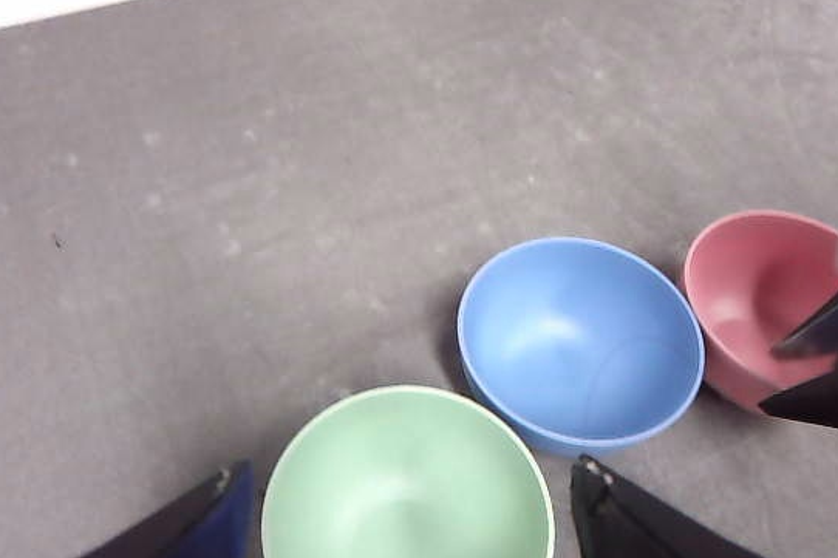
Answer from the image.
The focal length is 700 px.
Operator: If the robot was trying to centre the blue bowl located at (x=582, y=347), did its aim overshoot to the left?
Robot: yes
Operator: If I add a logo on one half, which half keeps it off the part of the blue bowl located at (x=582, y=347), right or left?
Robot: left
